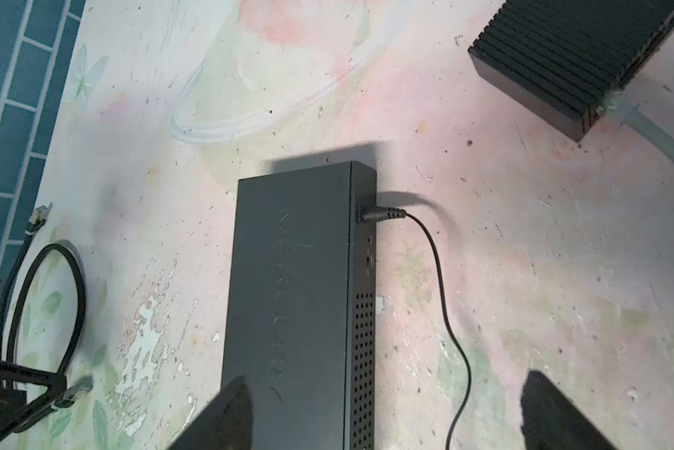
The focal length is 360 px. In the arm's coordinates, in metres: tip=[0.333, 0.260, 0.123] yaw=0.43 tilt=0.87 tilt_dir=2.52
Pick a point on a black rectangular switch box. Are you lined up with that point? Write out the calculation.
Black rectangular switch box: at (299, 340)
Spot straight below the gripper: (486, 340)
Gap right in the image ≈ -0.103 m
Gap up in the image ≈ -0.003 m
Image right, in the arm's axes = (cos(yaw), sin(yaw)) = (cos(0.43), sin(0.43)) = (0.909, 0.417)
Image up, in the arm's axes = (-sin(yaw), cos(yaw)) = (-0.417, 0.909)
Move = gap right × image right + gap up × image up = -0.103 × (0.909, 0.417) + (-0.003) × (-0.417, 0.909) = (-0.092, -0.046) m
Goal = tip + move = (0.333, 0.260) + (-0.092, -0.046) = (0.241, 0.214) m
Length of the move = √((-0.092)² + (-0.046)²) = 0.103 m
Lined up (within 0.02 m)? 0.103 ≥ 0.02, so no
